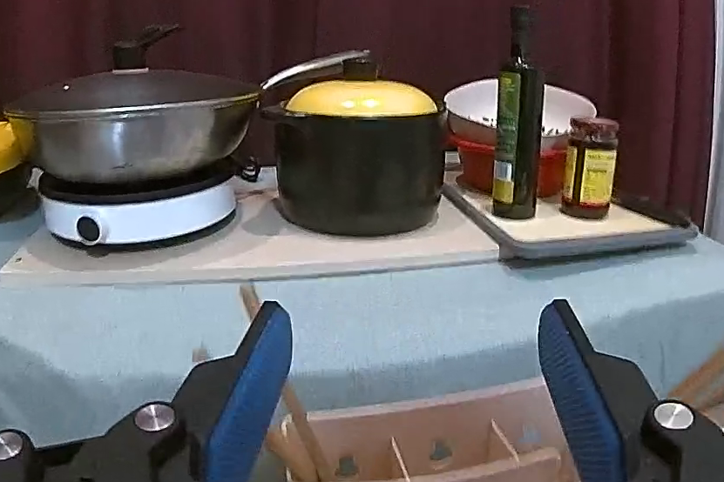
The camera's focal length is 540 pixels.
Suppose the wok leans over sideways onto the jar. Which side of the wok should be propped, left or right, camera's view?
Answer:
right
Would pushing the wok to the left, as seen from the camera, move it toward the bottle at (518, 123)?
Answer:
no
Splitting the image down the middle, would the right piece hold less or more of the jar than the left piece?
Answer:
more
